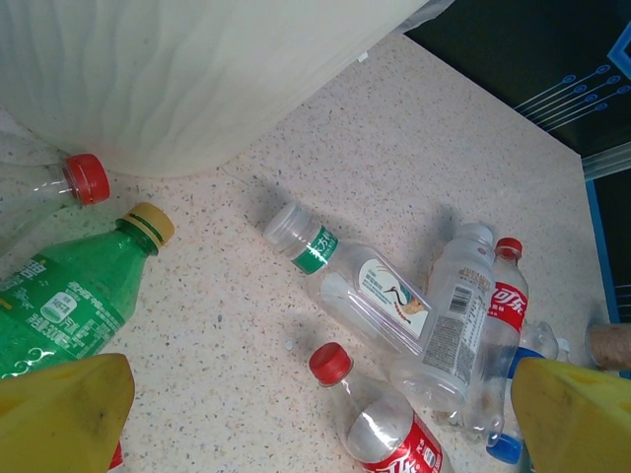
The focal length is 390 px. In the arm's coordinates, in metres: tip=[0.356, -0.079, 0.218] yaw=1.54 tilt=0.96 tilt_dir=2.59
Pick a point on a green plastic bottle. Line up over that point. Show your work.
Green plastic bottle: at (66, 303)
Spot straight below the gripper: (143, 366)
Error right in the image ~ -0.051 m
Error up in the image ~ 0.030 m
Image right, in the arm's axes = (cos(yaw), sin(yaw)) = (cos(1.54), sin(1.54)) = (0.031, 1.000)
Image up, in the arm's axes = (-sin(yaw), cos(yaw)) = (-1.000, 0.031)
Move = error right * image right + error up * image up = -0.051 * (0.031, 1.000) + 0.030 * (-1.000, 0.031) = (-0.032, -0.050) m
New position = tip + move = (0.356, -0.079) + (-0.032, -0.050) = (0.324, -0.129) m
Length of the move = sqrt((-0.032)**2 + (-0.050)**2) = 0.059 m
Lined up already (within 0.02 m)? 0.059 >= 0.02, so no
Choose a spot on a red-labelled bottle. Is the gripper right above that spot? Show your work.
Red-labelled bottle: at (382, 433)
Spot straight below the gripper: (143, 366)
Error right in the image ~ 0.162 m
Error up in the image ~ -0.047 m
Image right, in the arm's axes = (cos(yaw), sin(yaw)) = (cos(1.54), sin(1.54)) = (0.031, 1.000)
Image up, in the arm's axes = (-sin(yaw), cos(yaw)) = (-1.000, 0.031)
Move = error right * image right + error up * image up = 0.162 * (0.031, 1.000) + (-0.047) * (-1.000, 0.031) = (0.052, 0.161) m
New position = tip + move = (0.356, -0.079) + (0.052, 0.161) = (0.408, 0.082) m
Length of the move = sqrt(0.052**2 + 0.161**2) = 0.169 m
Lined up (within 0.02 m)? 0.169 >= 0.02, so no
